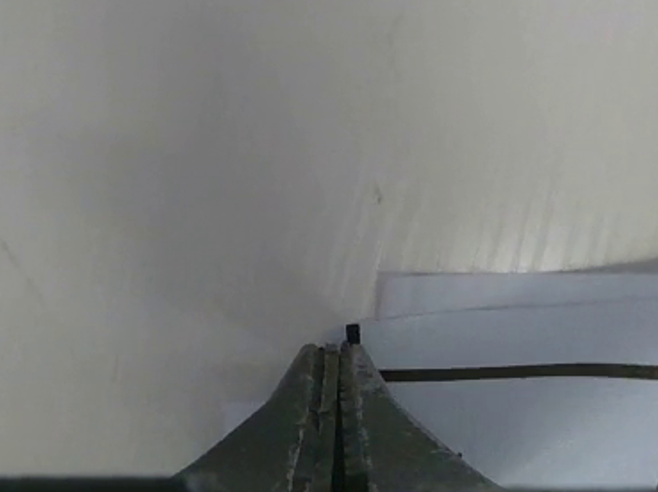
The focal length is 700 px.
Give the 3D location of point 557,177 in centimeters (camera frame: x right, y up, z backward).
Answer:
(4.8, 1.4, -14.6)

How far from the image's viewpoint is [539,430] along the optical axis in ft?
0.51

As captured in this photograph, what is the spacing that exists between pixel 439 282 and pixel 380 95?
0.135 ft

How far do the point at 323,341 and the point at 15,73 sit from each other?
8.5cm

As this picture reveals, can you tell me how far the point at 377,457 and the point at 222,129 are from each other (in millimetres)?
85

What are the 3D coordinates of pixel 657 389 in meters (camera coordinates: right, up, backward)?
(0.073, -0.032, -0.152)

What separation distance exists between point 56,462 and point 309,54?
0.355ft

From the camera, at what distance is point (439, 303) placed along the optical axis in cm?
15.1

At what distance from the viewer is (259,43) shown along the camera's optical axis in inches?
5.65

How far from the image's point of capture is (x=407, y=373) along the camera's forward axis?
15.3cm

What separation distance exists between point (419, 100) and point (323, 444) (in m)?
0.08

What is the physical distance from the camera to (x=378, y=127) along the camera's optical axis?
0.14 metres

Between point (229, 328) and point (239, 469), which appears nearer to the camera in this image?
point (239, 469)

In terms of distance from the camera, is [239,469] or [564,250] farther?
[564,250]

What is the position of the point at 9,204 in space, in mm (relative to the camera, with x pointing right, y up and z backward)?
(-68, 9, -151)

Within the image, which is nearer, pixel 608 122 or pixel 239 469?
pixel 239 469

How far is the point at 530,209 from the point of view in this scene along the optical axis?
147 millimetres

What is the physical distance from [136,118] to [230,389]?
62 millimetres

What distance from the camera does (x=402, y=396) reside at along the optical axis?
0.15 m

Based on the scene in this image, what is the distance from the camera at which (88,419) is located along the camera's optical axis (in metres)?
0.16

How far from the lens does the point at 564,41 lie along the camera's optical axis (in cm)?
14.1
